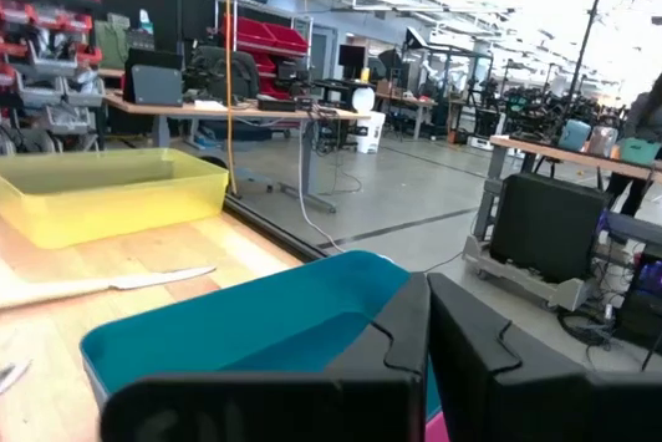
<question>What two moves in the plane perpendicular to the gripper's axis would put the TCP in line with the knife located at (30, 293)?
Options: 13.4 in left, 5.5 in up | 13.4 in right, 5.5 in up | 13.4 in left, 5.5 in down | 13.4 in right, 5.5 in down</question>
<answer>13.4 in left, 5.5 in down</answer>
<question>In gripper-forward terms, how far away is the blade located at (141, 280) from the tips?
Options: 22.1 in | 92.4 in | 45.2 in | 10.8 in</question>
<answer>10.8 in</answer>
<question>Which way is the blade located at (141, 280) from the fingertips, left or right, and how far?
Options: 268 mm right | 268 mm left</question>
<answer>268 mm left</answer>
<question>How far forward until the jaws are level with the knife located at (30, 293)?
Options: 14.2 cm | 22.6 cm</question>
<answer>22.6 cm</answer>
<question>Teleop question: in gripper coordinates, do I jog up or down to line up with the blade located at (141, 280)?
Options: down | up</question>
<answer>down</answer>
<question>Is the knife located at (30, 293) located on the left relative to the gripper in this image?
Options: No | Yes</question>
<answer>Yes</answer>
